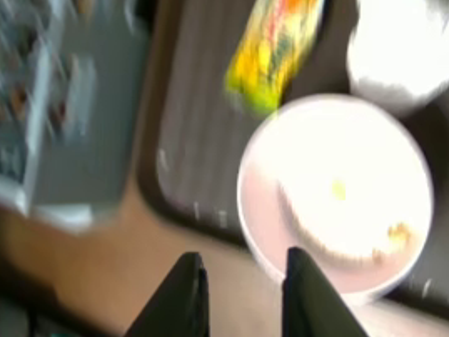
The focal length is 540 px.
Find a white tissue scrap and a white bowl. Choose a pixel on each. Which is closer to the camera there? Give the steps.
White tissue scrap: at (418, 42), depth: about 32.0 cm
White bowl: at (332, 130), depth: about 35.2 cm
Compare the depths: 32.0 < 35.2
Closer to the camera: white tissue scrap
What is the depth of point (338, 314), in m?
0.069
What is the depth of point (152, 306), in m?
0.072
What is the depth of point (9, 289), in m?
0.501
